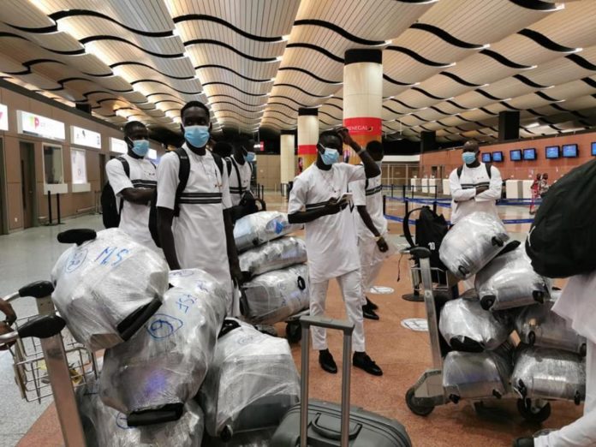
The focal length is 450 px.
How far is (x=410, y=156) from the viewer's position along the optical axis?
4138 centimetres

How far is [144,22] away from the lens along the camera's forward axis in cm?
1052

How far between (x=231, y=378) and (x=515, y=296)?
1.44 m

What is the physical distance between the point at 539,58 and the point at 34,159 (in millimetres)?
17259

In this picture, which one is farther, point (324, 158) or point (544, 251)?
point (324, 158)

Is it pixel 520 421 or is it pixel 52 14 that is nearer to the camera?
pixel 520 421

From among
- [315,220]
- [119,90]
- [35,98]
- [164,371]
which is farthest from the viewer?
[119,90]

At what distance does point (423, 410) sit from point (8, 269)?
6523mm

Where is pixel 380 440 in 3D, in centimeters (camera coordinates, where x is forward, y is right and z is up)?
(140, 26, -67)

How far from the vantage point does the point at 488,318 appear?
240cm

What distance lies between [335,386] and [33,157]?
13.5m

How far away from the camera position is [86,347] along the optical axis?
1462 mm

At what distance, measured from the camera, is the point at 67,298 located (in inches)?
55.0

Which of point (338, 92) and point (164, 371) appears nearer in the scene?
point (164, 371)

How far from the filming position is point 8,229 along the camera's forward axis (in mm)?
11648

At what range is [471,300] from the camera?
255 centimetres

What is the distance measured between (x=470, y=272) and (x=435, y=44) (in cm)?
1367

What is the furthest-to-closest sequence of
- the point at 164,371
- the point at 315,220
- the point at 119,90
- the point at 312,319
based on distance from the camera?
the point at 119,90, the point at 315,220, the point at 164,371, the point at 312,319

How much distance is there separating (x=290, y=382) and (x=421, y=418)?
1148mm

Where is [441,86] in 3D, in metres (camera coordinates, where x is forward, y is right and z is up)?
(21.92, 6.94, 6.61)

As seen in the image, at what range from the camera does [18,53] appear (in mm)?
14828

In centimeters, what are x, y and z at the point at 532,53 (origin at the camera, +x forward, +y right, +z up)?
(1575, 814, 591)

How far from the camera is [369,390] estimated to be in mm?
2924
